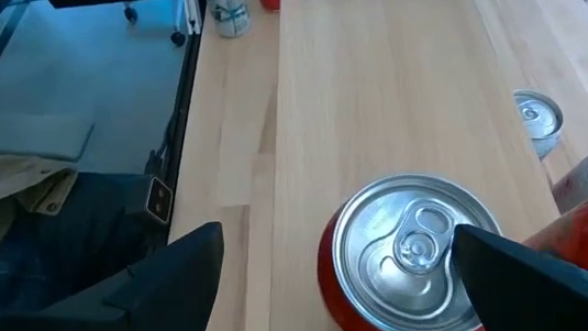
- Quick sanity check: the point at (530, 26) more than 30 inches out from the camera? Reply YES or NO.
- NO
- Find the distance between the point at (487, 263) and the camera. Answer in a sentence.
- Looking through the camera, the point at (487, 263) is about 8.7 centimeters away.
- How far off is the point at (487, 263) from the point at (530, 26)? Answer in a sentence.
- The point at (487, 263) lies at a distance from the point at (530, 26) of about 58.2 centimeters.
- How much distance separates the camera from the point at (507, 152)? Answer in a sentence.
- The range from the camera to the point at (507, 152) is 25.6 centimeters.
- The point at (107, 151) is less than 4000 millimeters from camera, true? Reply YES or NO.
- YES
